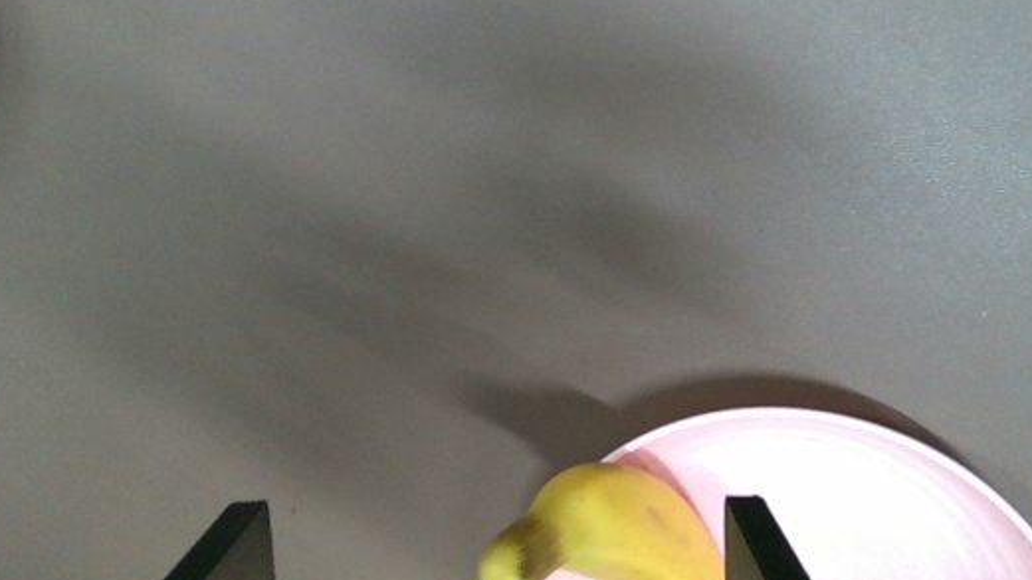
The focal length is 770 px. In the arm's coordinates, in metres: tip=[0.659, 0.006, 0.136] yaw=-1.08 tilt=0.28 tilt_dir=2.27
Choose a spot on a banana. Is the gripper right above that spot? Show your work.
Banana: pixel (613, 525)
Where the gripper would land: (614, 328)
Gap right in the image ≈ 0.011 m
Gap up in the image ≈ -0.045 m
Image right, in the arm's axes = (cos(yaw), sin(yaw)) = (cos(-1.08), sin(-1.08)) = (0.471, -0.882)
Image up, in the arm's axes = (-sin(yaw), cos(yaw)) = (0.882, 0.471)
Move = gap right × image right + gap up × image up = 0.011 × (0.471, -0.882) + (-0.045) × (0.882, 0.471) = (-0.035, -0.031) m
Goal = tip + move = (0.659, 0.006) + (-0.035, -0.031) = (0.624, -0.025) m
Length of the move = √((-0.035)² + (-0.031)²) = 0.047 m
Lined up (within 0.02 m)? 0.047 ≥ 0.02, so no
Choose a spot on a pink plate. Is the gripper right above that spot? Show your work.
Pink plate: pixel (882, 515)
Where the gripper would land: (614, 328)
Gap right in the image ≈ 0.098 m
Gap up in the image ≈ -0.059 m
Image right, in the arm's axes = (cos(yaw), sin(yaw)) = (cos(-1.08), sin(-1.08)) = (0.471, -0.882)
Image up, in the arm's axes = (-sin(yaw), cos(yaw)) = (0.882, 0.471)
Move = gap right × image right + gap up × image up = 0.098 × (0.471, -0.882) + (-0.059) × (0.882, 0.471) = (-0.006, -0.114) m
Goal = tip + move = (0.659, 0.006) + (-0.006, -0.114) = (0.653, -0.108) m
Length of the move = √((-0.006)² + (-0.114)²) = 0.114 m
Lined up (within 0.02 m)? 0.114 ≥ 0.02, so no
